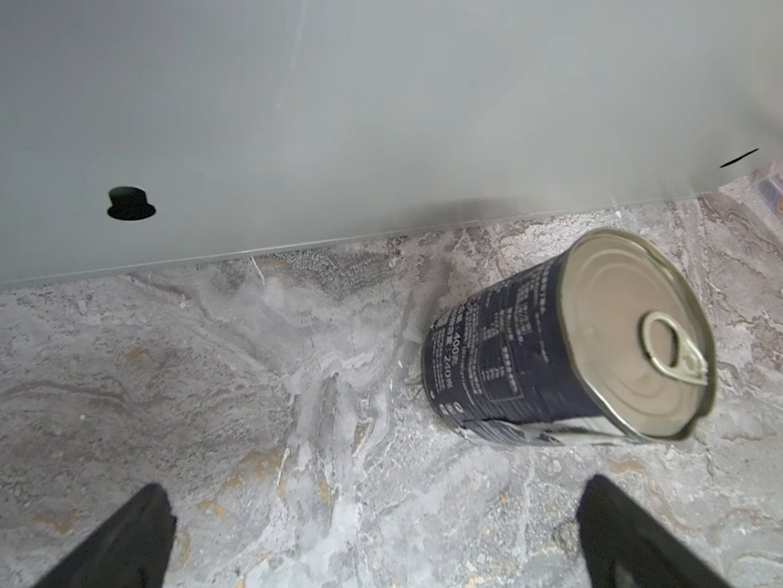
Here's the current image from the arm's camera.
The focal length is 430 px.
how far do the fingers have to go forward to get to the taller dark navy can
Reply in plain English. To be level with the taller dark navy can, the gripper must still advance 54 millimetres.
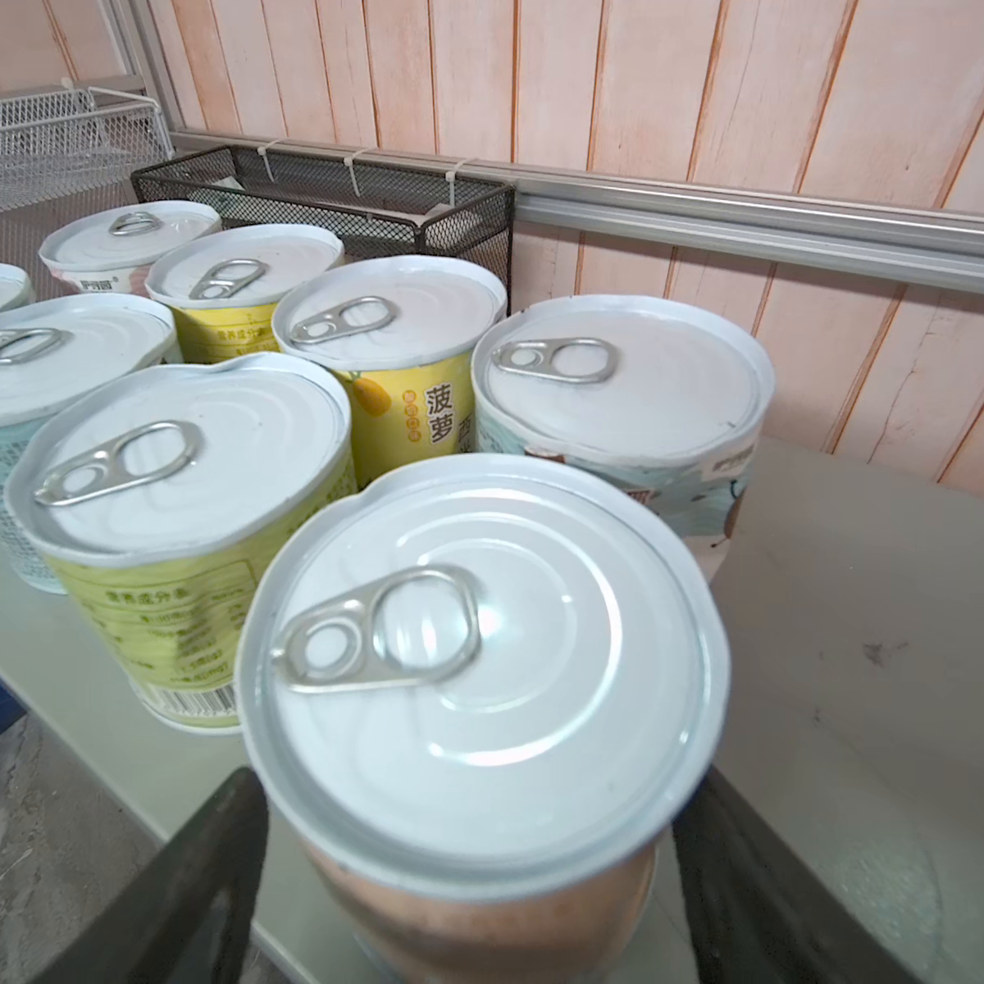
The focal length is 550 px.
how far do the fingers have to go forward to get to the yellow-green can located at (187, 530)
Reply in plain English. To be level with the yellow-green can located at (187, 530), the gripper must still advance 32 millimetres.
